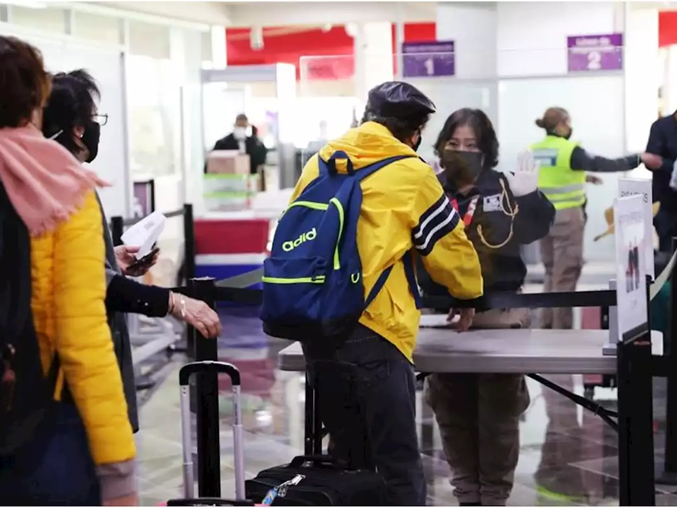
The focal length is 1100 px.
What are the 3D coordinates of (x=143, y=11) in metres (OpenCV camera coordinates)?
(-2.11, -2.64, 11.96)

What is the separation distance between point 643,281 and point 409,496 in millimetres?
926

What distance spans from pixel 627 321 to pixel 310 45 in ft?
55.8

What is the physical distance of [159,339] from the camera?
7.69 metres

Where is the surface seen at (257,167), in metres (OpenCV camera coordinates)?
(-0.84, -0.90, 11.47)

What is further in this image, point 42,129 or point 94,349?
point 42,129

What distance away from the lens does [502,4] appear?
10243 mm

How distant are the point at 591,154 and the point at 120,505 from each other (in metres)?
6.33

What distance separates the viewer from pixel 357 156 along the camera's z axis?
3.02m

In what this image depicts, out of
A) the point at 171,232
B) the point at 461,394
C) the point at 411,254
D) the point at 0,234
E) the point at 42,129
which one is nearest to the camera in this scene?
the point at 0,234

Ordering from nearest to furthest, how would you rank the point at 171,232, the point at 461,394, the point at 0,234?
the point at 0,234 < the point at 461,394 < the point at 171,232

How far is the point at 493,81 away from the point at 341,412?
227 inches

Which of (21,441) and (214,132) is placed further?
(214,132)

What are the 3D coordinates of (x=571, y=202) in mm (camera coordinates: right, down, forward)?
(1548, -340, 7242)

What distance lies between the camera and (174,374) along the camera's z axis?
23.4 feet

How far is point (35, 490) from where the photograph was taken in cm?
197

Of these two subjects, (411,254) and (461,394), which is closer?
(411,254)

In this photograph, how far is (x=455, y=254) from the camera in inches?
122

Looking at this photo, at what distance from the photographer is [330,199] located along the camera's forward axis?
296 centimetres

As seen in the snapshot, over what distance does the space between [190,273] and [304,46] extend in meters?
11.7

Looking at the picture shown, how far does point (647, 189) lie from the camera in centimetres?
336

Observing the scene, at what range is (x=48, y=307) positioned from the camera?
1.98 meters

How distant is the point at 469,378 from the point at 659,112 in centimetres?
1328
